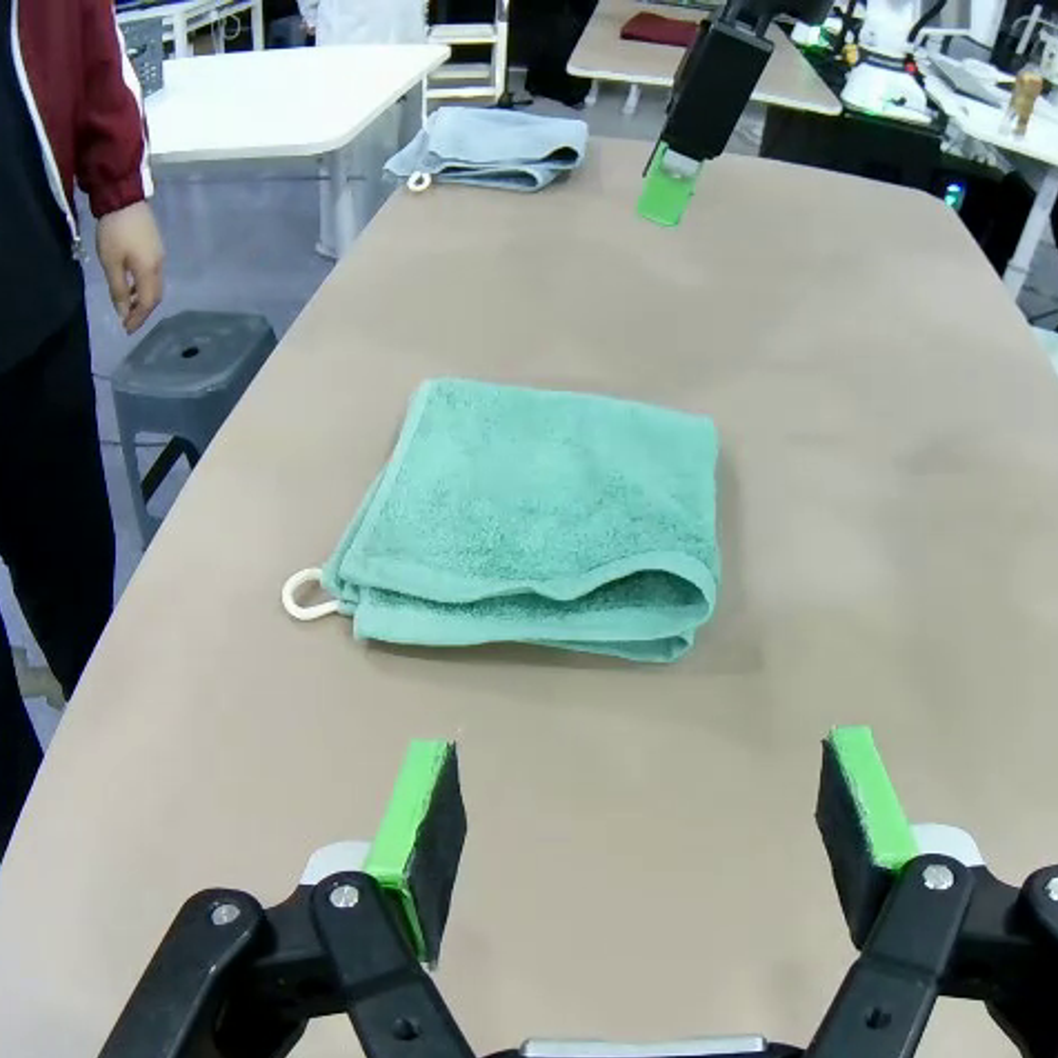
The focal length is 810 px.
Work out how far the grey stool at [185, 376] is from the camera's viewpoint. In cm, please. A rough figure will do. Reply in plain English.

About 120 centimetres.

Work out how far the green towel at [536, 516] is from the camera's viewpoint. In cm, please. A rough figure will do. Reply in plain English.

About 42 centimetres.

Please check if the green towel at [536, 516]'s width goes beyond 10 centimetres. (Y/N)

Y

